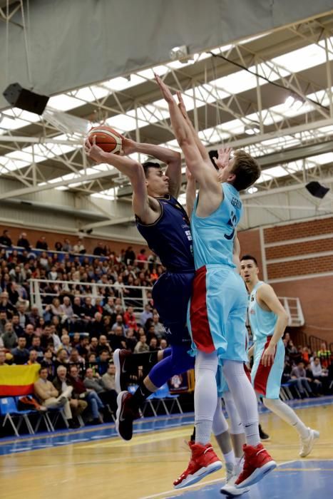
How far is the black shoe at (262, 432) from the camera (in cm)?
779.3
